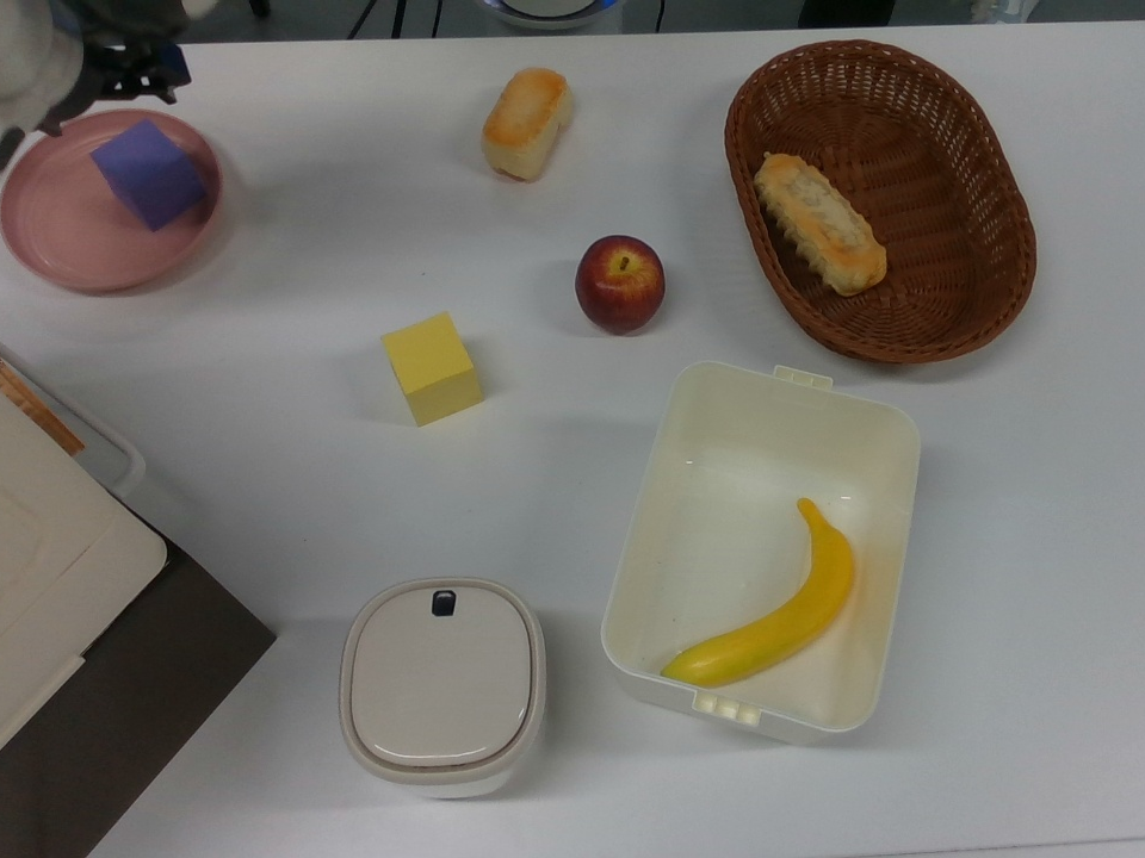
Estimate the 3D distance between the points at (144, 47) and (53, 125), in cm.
14.0
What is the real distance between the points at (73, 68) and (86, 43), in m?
0.044
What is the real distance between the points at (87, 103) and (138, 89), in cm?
6.7
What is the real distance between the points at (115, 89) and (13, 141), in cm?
12.0
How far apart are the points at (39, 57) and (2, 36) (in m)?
0.047
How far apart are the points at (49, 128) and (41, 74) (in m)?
0.207
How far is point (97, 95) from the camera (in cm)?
72.8
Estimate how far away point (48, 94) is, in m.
0.664
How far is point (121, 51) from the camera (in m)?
0.748
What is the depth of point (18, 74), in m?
0.621
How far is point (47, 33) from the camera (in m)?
0.626
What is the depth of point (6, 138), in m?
0.657
